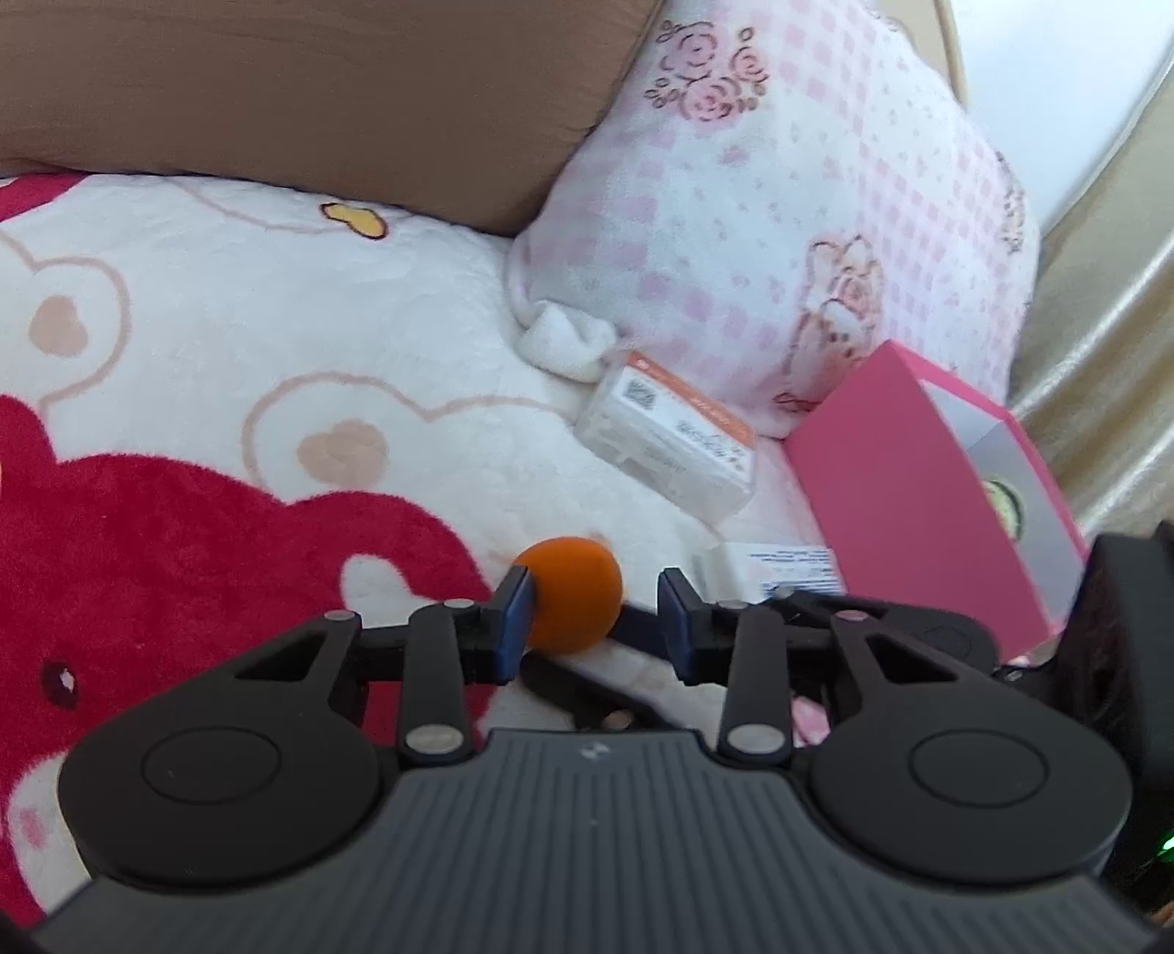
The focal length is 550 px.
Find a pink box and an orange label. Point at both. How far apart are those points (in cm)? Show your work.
Pink box: pixel (894, 459), depth: about 28.4 cm
Orange label: pixel (731, 425), depth: about 27.9 cm
Offset across the image: about 10.4 cm
Depth offset = 28.4 - 27.9 = 0.5 cm
Total distance = sqrt(offset across the image^2 + depth offset^2) = sqrt(10.4^2 + 0.5^2) = 10.4 cm
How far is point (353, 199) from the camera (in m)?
0.27
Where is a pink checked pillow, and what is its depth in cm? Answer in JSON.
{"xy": [784, 197], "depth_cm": 29.3}
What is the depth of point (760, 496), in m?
0.31
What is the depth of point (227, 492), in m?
0.15
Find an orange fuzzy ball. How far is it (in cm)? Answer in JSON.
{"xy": [577, 574], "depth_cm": 14.6}
